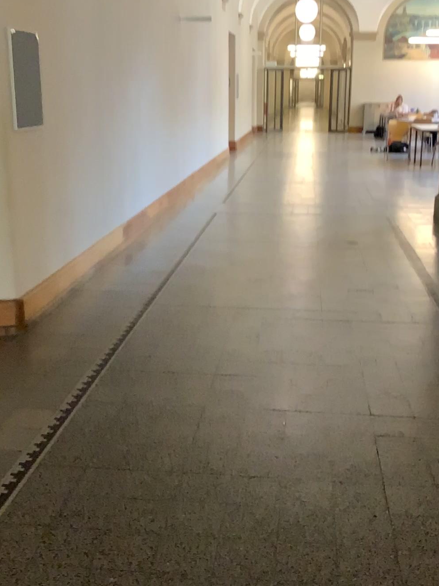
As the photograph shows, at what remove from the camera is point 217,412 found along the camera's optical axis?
3486mm

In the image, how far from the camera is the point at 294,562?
2.39 meters

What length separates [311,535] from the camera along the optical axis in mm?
2528

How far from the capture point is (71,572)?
2357 mm

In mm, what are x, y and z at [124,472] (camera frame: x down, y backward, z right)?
(727, -2949, -385)

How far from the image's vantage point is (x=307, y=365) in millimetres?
4051

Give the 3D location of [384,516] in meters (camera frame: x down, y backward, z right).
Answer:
(0.82, -2.64, 0.61)

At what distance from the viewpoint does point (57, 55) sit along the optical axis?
193 inches

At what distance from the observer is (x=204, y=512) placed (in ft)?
8.77

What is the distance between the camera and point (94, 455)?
3078mm

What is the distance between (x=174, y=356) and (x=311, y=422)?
3.59 ft

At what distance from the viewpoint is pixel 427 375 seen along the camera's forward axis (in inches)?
153

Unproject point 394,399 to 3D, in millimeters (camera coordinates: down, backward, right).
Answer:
(537, -3616, 888)
